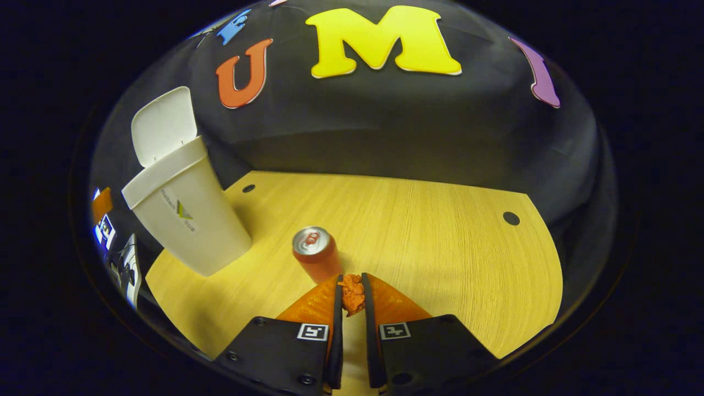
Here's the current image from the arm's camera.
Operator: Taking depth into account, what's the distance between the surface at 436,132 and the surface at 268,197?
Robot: 50.4 centimeters
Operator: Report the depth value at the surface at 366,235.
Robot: 34.8 centimeters
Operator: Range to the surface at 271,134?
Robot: 48.1 centimeters
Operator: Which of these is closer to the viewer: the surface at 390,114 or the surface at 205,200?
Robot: the surface at 205,200
